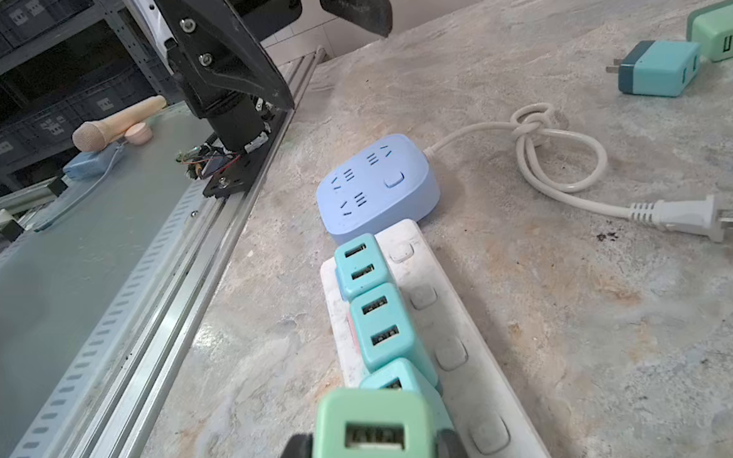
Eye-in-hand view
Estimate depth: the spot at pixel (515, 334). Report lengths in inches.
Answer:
10.0 inches
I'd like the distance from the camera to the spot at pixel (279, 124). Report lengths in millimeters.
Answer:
618 millimeters
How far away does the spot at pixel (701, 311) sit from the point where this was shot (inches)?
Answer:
8.7 inches
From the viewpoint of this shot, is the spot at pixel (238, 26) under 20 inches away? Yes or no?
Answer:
yes
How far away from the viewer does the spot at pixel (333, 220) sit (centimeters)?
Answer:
35.5 centimeters
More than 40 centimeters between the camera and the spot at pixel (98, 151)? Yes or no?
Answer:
yes
